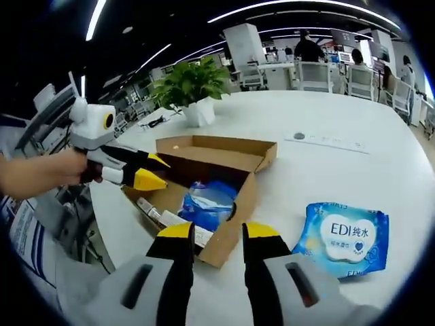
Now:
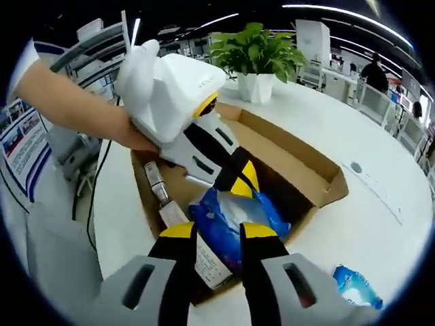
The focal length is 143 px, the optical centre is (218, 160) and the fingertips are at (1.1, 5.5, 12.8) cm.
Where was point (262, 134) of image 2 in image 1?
[212, 147]
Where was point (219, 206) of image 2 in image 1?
[194, 201]
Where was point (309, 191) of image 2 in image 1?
[246, 166]
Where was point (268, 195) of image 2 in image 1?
[222, 181]
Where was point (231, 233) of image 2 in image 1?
[208, 214]
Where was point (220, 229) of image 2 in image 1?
[200, 215]
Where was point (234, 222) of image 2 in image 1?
[207, 206]
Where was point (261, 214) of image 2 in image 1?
[224, 195]
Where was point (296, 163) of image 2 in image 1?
[235, 155]
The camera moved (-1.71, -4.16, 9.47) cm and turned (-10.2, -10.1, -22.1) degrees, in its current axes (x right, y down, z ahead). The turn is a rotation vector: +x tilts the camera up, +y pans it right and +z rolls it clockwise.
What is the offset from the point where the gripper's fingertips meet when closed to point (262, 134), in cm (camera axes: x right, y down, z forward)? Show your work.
In image 1: (212, 147)
Lens distortion: too large to triangulate
Depth ≈ 34.4 cm
Right of the camera ≈ 11.1 cm
Down from the camera ≈ -6.6 cm
From the fingertips = (right, down, depth) − fingertips = (11.1, -6.6, 34.4) − (1.1, 5.5, 12.8) = (10.0, -12.1, 21.6) cm
Between the fingers? no
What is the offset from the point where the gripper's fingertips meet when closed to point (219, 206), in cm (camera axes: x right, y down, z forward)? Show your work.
In image 1: (194, 201)
Lens distortion: small
Corrected for the turn = (194, 201) rotated by (10.2, 10.1, 22.1) degrees = (211, 168)
Parallax in y = 168 − 206 = -38 px
Pixels from centre = 168 − 160 = 8 px
Depth = (focal length × move down − pixels from centre × move ahead) ÷ parallax = (143 × (-4.16) − 8 × 9.47) ÷ (-38) = (-594.88 − 75.76) ÷ (-38) = -670.64 ÷ (-38) = 17.6 cm
Right of the camera ≈ 0.2 cm
Down from the camera ≈ 6.0 cm
From the fingertips = (right, down, depth) − fingertips = (0.2, 6.0, 17.6) − (1.1, 5.5, 12.8) = (-0.9, 0.5, 4.8) cm
Between the fingers? no
